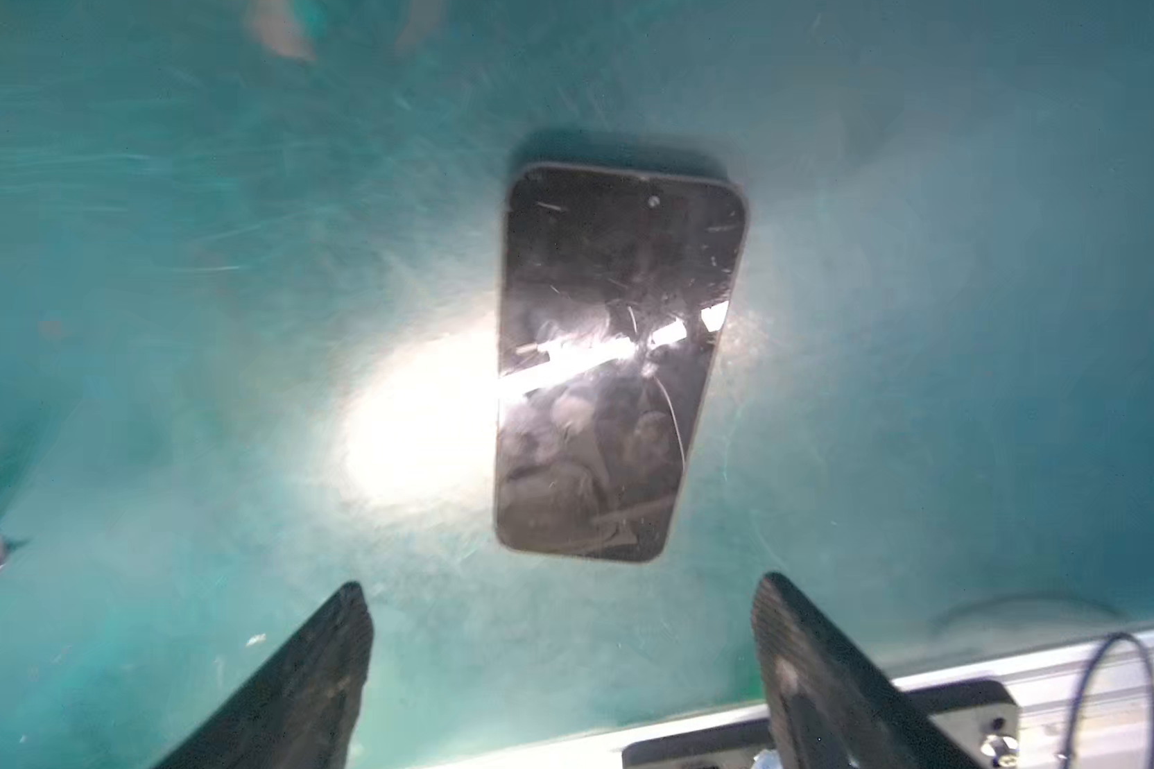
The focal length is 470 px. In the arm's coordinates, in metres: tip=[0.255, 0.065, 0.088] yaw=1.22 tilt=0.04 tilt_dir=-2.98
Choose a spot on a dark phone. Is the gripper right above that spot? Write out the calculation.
Dark phone: pixel (621, 245)
Going straight down, the gripper lands at: (555, 406)
Gap right in the picture ≈ 0.018 m
Gap up in the picture ≈ 0.055 m
Picture right, in the arm's axes = (cos(yaw), sin(yaw)) = (cos(1.22), sin(1.22)) = (0.344, 0.939)
Picture up, in the arm's axes = (-sin(yaw), cos(yaw)) = (-0.939, 0.344)
Move = gap right · picture right + gap up · picture up = 0.018 · (0.344, 0.939) + 0.055 · (-0.939, 0.344) = (-0.045, 0.036) m
Target = tip + move = (0.255, 0.065) + (-0.045, 0.036) = (0.210, 0.101) m
Distance to move = √((-0.045)² + 0.036²) = 0.058 m
Lined up (within 0.02 m)? 0.058 ≥ 0.02, so no
